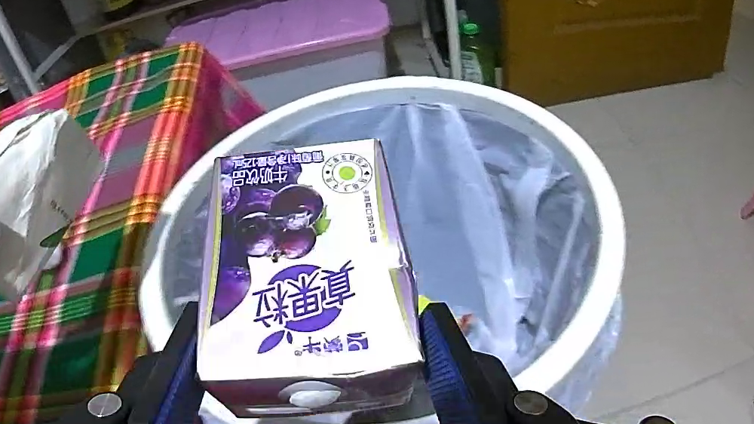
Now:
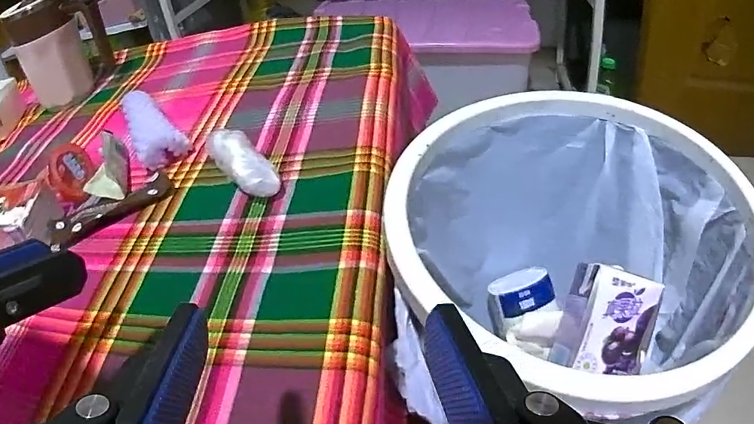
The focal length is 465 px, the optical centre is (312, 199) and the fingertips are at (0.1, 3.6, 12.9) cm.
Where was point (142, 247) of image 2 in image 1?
out of view
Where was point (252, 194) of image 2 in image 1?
[42, 267]
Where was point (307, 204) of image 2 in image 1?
[85, 268]
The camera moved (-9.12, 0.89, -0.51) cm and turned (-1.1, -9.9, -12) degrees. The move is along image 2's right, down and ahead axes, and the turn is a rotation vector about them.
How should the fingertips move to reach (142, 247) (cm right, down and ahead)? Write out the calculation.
In image 1: out of view, so can't triangulate
Depth ~ 27.4 cm
Right of the camera ~ -10.5 cm
Down from the camera ~ 3.0 cm
From the fingertips = (right, down, depth) - fingertips = (-10.5, 3.0, 27.4) - (0.1, 3.6, 12.9) = (-10.6, -0.6, 14.5) cm
Between the fingers? no
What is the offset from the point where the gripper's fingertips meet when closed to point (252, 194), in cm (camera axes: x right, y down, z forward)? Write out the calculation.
In image 1: (42, 267)
Lens distortion: too large to triangulate
Depth ~ 27.9 cm
Right of the camera = (x - centre x) * depth / focal length = (252 - 312) * 27.9 / 465 = -3.6 cm
Down from the camera = (y - centre y) * depth / focal length = (194 - 199) * 27.9 / 465 = -0.3 cm
From the fingertips = (right, down, depth) - fingertips = (-3.6, -0.3, 27.9) - (0.1, 3.6, 12.9) = (-3.7, -3.9, 15.0) cm
Between the fingers? no
